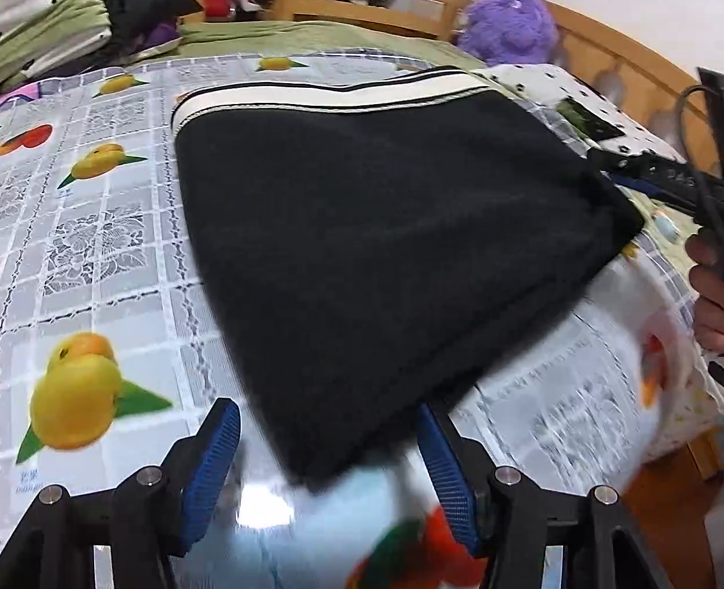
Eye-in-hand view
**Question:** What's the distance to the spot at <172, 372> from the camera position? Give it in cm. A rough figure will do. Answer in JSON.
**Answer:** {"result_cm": 14}

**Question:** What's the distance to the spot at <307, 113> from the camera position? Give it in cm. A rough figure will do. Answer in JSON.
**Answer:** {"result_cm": 24}

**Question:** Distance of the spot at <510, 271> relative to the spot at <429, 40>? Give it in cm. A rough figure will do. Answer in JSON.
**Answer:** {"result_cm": 131}

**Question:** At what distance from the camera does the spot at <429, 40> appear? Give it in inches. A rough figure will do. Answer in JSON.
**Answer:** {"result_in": 42}

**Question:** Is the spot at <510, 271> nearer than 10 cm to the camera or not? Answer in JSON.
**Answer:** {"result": false}

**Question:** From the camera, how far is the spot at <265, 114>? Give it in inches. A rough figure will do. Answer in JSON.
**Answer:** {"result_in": 9}

